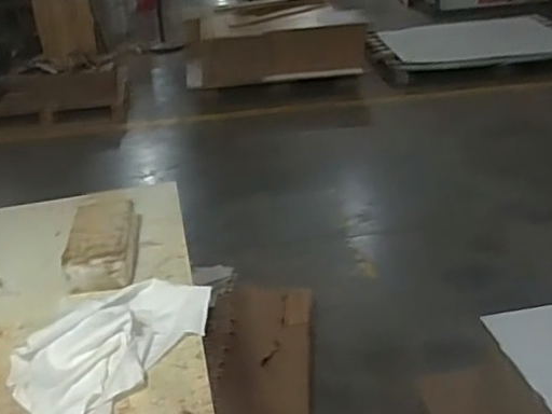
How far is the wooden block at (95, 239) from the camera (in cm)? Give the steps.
Edges: (100, 199), (100, 291)
Actual span ≈ 15.4 cm
Span in the image = 291 - 199 = 92 px
Focal length ≈ 690 px
Depth = focal length × actual span / span in the image = 690 × 15.4 / 92 = 115.5 cm
